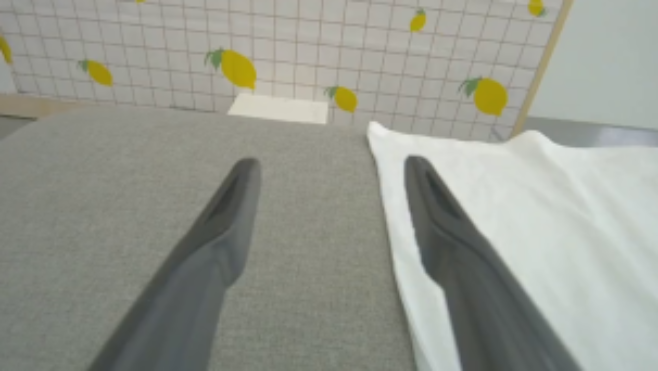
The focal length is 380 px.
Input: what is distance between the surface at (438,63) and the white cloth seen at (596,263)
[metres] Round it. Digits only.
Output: 0.68
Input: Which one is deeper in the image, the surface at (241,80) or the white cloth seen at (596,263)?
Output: surface at (241,80)
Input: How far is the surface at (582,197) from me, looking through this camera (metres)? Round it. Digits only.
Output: 0.32
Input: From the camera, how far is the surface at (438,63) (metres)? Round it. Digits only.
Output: 0.86
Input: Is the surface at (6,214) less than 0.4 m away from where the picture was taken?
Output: Yep
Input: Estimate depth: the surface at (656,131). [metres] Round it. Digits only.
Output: 1.14
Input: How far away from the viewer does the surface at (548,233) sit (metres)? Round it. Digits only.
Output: 0.28
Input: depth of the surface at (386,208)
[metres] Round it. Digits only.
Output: 0.29
